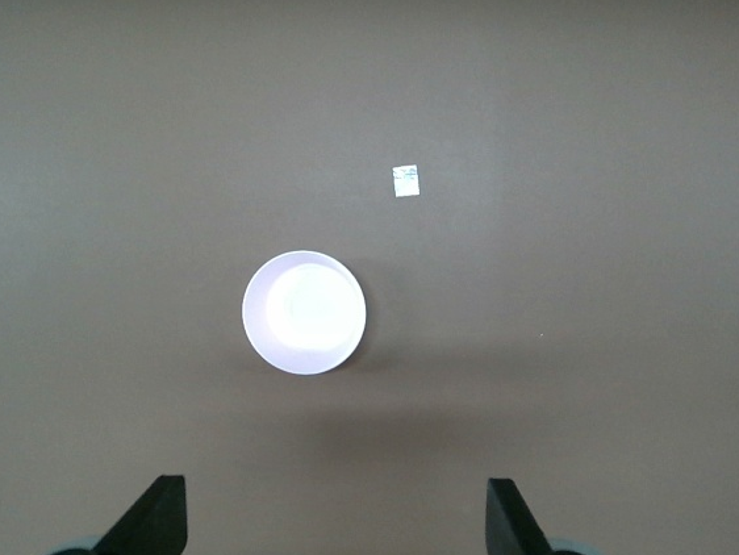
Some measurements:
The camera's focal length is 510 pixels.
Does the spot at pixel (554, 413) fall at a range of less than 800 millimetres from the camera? Yes
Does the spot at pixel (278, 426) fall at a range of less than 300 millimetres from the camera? No
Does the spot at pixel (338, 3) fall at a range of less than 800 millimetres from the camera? Yes
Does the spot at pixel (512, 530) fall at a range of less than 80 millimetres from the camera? No
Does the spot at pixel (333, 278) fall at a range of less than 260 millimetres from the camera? No
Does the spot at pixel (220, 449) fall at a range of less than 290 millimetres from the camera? No
